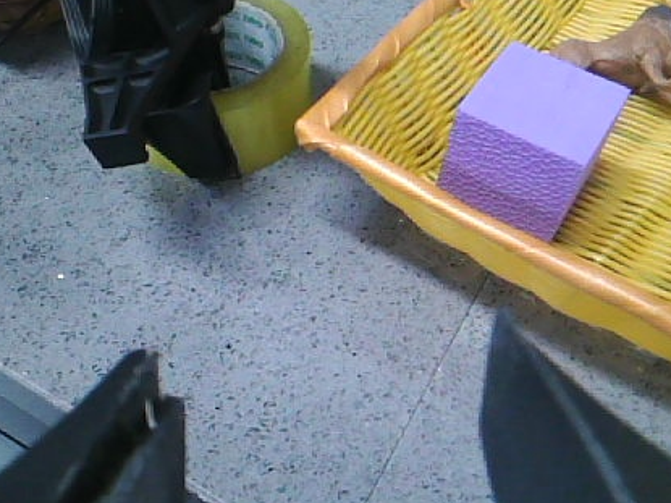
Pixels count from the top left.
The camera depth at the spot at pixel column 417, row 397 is 0.348 m.
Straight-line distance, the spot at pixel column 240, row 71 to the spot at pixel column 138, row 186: 0.093 m.
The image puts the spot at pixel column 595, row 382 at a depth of 0.353 m.
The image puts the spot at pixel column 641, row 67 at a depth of 0.432 m.
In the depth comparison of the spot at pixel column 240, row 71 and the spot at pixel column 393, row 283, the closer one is the spot at pixel column 393, row 283.
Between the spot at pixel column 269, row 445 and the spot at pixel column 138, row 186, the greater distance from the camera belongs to the spot at pixel column 138, row 186.
